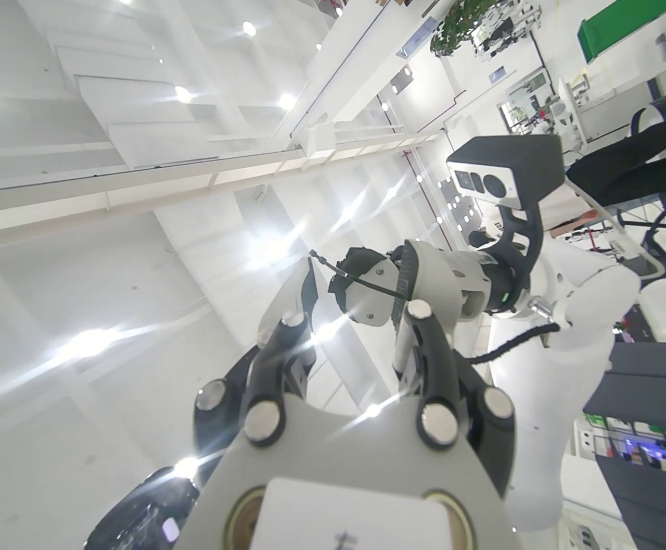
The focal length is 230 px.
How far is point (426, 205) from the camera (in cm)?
682.1
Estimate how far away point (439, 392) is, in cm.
6.5
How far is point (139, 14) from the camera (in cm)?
286.5
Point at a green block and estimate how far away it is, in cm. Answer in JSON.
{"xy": [609, 31], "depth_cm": 144.5}
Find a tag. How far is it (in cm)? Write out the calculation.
Location: (302, 514)
Edges: (259, 514), (447, 514)
Apparent span = 447 − 259 = 188 px
Physical span ≈ 3.7 cm
Distance from the camera = focal length × physical span ÷ apparent span = 230 × 3.7 ÷ 188 = 4.5 cm
